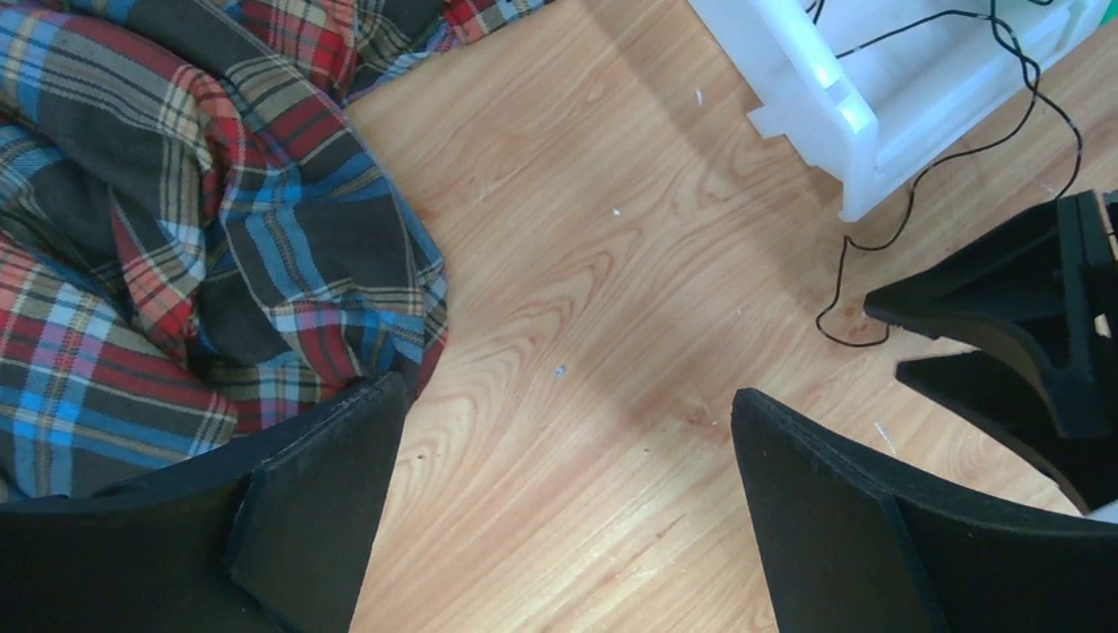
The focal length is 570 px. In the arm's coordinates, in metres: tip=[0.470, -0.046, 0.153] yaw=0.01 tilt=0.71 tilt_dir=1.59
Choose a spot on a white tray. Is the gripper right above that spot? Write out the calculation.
White tray: at (844, 119)
Spot straight below the gripper: (573, 316)
Gap right in the image: about 0.092 m
Gap up in the image: about 0.080 m
Image right, in the arm's axes = (cos(yaw), sin(yaw)) = (cos(0.01), sin(0.01)) = (1.000, 0.010)
Image up, in the arm's axes = (-sin(yaw), cos(yaw)) = (-0.010, 1.000)
Move = gap right * image right + gap up * image up = 0.092 * (1.000, 0.010) + 0.080 * (-0.010, 1.000) = (0.091, 0.081) m
New position = tip + move = (0.470, -0.046) + (0.091, 0.081) = (0.561, 0.035) m
Distance to move = sqrt(0.091^2 + 0.081^2) = 0.122 m
Lined up (within 0.02 m)? 0.122 >= 0.02, so no
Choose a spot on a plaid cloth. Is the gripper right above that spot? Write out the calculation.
Plaid cloth: at (172, 238)
Spot straight below the gripper: (573, 316)
Gap right in the image: about -0.167 m
Gap up in the image: about 0.037 m
Image right, in the arm's axes = (cos(yaw), sin(yaw)) = (cos(0.01), sin(0.01)) = (1.000, 0.010)
Image up, in the arm's axes = (-sin(yaw), cos(yaw)) = (-0.010, 1.000)
Move = gap right * image right + gap up * image up = -0.167 * (1.000, 0.010) + 0.037 * (-0.010, 1.000) = (-0.167, 0.035) m
New position = tip + move = (0.470, -0.046) + (-0.167, 0.035) = (0.303, -0.011) m
Distance to move = sqrt((-0.167)^2 + 0.035^2) = 0.171 m
Lined up (within 0.02 m)? 0.171 >= 0.02, so no
